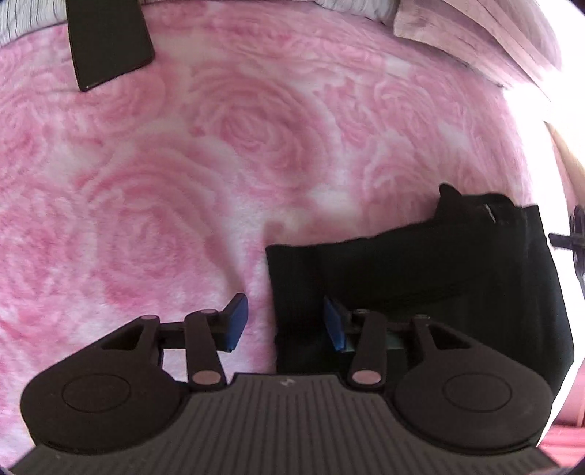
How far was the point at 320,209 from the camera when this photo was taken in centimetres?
19.2

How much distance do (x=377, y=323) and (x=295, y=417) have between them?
0.053m

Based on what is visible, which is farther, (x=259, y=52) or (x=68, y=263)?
(x=259, y=52)

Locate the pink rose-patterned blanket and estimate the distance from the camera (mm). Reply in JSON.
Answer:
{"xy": [182, 182], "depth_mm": 164}

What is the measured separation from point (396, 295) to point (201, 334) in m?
0.138

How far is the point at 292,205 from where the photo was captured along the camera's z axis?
186 millimetres

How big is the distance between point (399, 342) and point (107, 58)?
27.7cm

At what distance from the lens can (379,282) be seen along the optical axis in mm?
175

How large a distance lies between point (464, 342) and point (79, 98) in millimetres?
277

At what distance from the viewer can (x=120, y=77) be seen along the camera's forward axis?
0.161 metres

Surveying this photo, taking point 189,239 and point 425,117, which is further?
point 425,117

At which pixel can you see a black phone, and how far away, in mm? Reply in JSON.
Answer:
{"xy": [106, 40], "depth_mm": 151}

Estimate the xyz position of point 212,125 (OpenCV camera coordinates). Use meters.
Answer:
(-0.057, -0.080, 0.179)

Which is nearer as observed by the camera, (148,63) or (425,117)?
(148,63)

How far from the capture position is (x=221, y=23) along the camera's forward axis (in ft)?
0.671

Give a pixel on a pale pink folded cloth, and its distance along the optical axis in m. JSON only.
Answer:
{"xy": [475, 40], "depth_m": 0.320}

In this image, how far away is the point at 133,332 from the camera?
0.260 ft

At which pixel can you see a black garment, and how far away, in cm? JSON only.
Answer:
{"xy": [420, 270], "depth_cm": 17.9}

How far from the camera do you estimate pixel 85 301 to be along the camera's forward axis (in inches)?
4.87

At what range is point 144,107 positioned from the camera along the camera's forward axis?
16.4 cm

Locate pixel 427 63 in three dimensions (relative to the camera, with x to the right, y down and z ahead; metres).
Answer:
(0.205, -0.262, 0.310)
